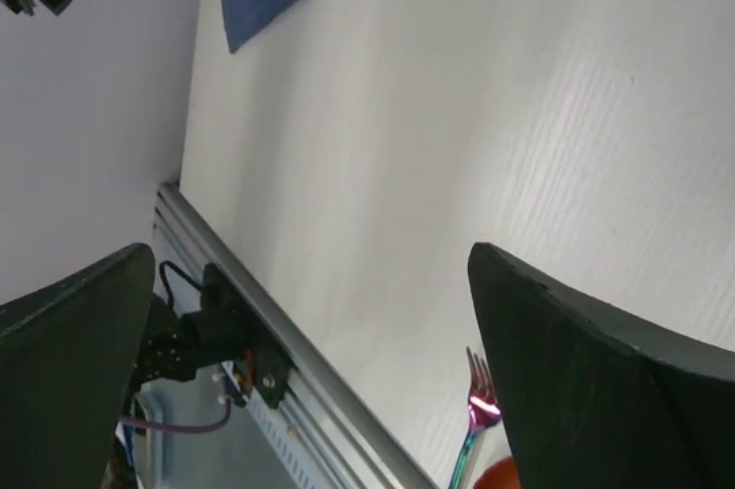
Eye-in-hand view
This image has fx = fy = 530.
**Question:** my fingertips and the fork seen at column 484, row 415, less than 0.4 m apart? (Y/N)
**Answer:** Y.

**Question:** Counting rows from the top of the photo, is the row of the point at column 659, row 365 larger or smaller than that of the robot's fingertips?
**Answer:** Larger.

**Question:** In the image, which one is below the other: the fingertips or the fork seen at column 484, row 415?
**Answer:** The fork seen at column 484, row 415.

